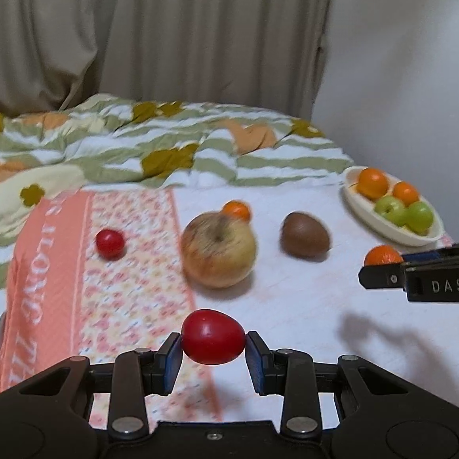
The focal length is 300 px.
If this photo were converted to a disparity image with closer points shown lighter, which would be lighter, the brown kiwi or the red cherry tomato at <214, 339>?

the red cherry tomato

Copying the photo's arrangement of the red cherry tomato at <214, 339> and the brown kiwi onto a shelf, which side would the brown kiwi occupy, left or right?

right

To crop away whatever lies beyond the brown kiwi, on the side opposite the red cherry tomato at <214, 339>, which edge of the image would you trim, left or right?

right

At the same range, which of the brown kiwi or the red cherry tomato at <214, 339> would return fewer points to a depth camera?

the red cherry tomato

Which is nearer to bumping into the top border of the picture: the brown kiwi or the red cherry tomato at <214, 339>?

the brown kiwi

Is it false that the brown kiwi is smaller than the red cherry tomato at <214, 339> in real life?

yes

